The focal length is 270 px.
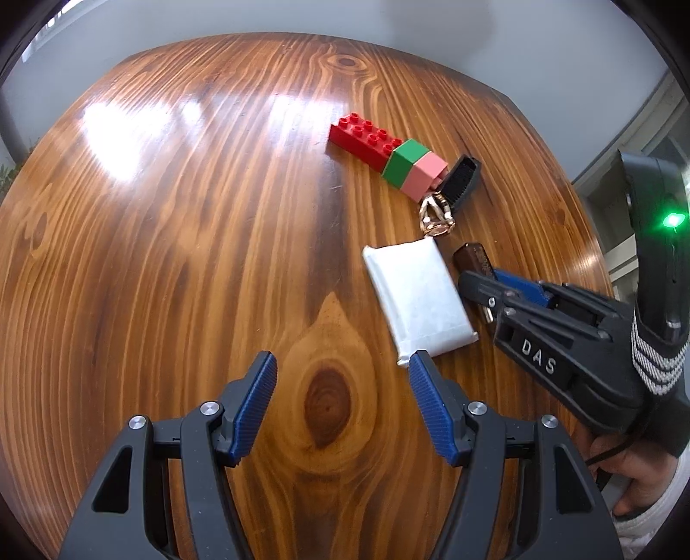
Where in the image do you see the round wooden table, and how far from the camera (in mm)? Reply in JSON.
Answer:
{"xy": [173, 216], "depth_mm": 159}

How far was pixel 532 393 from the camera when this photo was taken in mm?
163

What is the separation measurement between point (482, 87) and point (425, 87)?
259 millimetres

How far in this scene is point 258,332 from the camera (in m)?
0.14

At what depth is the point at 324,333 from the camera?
0.497 ft

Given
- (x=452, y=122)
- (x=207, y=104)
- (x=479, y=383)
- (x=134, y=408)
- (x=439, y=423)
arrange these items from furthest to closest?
(x=452, y=122)
(x=207, y=104)
(x=479, y=383)
(x=134, y=408)
(x=439, y=423)

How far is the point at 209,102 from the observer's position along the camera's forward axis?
0.702ft

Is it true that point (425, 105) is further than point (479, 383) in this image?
Yes

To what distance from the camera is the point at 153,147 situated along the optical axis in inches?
7.05

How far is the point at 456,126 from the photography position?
279 millimetres

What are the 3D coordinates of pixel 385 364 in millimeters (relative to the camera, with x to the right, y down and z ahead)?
(26, 45, 151)

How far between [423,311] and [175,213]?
0.18m

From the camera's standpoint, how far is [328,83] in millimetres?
261

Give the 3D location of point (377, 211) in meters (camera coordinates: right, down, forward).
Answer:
(0.027, -0.057, 0.192)

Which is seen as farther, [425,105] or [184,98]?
[425,105]

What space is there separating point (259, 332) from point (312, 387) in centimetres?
4.3

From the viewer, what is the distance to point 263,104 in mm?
223

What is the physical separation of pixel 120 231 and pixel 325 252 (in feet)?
0.52
